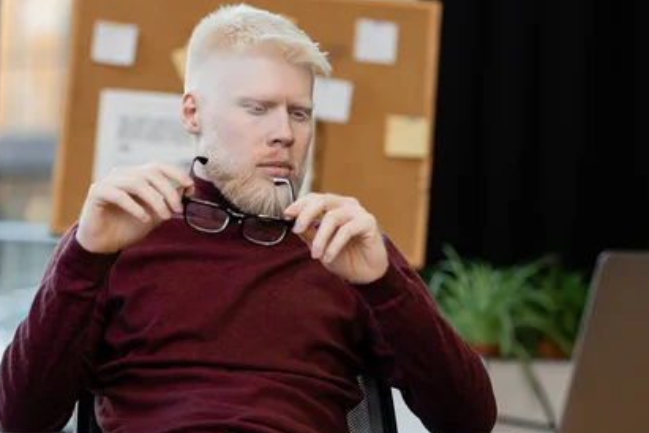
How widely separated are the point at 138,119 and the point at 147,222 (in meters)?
2.04

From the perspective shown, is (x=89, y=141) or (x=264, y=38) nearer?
(x=264, y=38)

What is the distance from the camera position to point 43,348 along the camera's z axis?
1.78 metres

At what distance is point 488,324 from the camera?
401cm

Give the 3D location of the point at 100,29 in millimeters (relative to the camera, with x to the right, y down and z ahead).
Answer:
(-568, -474, 3544)

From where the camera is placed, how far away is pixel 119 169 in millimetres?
1552

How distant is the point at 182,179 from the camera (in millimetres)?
1540

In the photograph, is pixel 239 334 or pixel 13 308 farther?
pixel 13 308

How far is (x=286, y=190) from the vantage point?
197 centimetres

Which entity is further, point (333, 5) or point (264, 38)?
point (333, 5)

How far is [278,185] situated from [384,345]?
284 mm

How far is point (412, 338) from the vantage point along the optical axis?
72.3 inches

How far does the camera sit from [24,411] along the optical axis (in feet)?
6.04

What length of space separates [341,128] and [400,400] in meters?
1.58

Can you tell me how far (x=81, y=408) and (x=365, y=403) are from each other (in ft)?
1.34

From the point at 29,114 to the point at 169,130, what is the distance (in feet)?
1.77

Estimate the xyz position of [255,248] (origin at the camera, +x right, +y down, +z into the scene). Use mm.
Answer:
(-100, 47, 2029)

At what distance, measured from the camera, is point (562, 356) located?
4.10 metres

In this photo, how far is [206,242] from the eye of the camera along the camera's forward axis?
2011 mm

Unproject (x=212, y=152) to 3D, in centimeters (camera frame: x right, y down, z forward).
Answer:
(-16, -9, 206)

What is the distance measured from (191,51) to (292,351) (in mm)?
497
